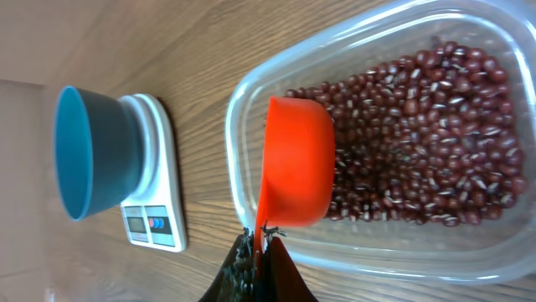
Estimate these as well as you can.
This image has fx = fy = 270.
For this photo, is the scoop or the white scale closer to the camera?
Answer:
the scoop
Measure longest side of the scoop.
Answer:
around 0.056 m
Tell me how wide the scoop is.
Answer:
around 0.030 m
